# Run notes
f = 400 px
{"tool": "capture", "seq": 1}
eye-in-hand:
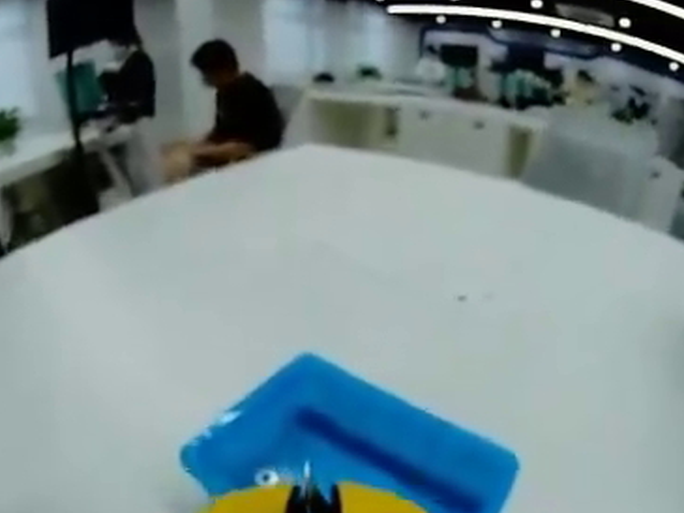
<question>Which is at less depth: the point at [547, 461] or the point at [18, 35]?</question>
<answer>The point at [547, 461]</answer>
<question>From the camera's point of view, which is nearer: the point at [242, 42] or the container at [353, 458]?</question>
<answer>The container at [353, 458]</answer>
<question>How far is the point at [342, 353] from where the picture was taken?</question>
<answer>Around 0.37 m</answer>
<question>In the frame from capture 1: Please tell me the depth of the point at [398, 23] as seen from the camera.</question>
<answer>Around 5.48 m</answer>
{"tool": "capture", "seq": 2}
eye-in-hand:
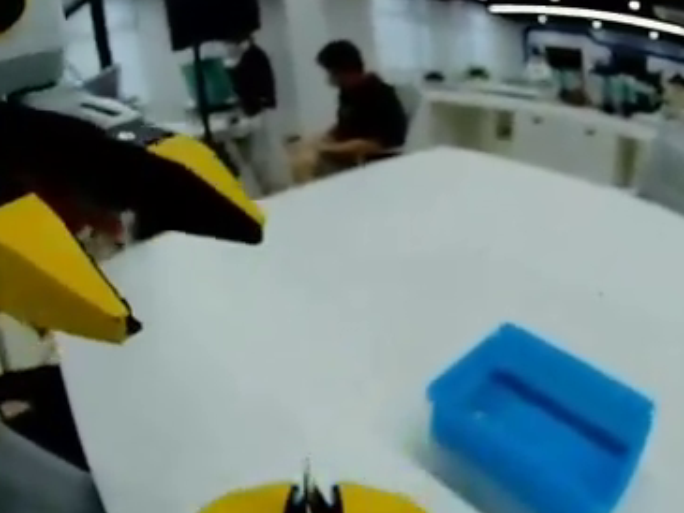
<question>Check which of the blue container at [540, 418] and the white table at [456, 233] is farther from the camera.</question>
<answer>The white table</answer>
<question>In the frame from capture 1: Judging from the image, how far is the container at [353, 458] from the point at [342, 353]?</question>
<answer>Around 0.12 m</answer>
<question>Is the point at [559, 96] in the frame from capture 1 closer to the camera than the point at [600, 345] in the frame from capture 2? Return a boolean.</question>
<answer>False</answer>
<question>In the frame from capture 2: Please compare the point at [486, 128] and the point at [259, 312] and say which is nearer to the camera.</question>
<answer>The point at [259, 312]</answer>
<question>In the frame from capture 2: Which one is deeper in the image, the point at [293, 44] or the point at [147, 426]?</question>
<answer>The point at [293, 44]</answer>
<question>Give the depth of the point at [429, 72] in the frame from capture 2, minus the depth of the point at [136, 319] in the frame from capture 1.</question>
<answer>4.68 m</answer>
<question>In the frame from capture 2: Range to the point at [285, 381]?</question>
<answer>Around 0.37 m</answer>
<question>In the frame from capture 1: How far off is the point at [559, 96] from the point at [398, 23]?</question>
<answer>Around 2.78 m</answer>
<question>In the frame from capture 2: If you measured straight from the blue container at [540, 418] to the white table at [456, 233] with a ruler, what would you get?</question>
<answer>Around 0.39 m</answer>
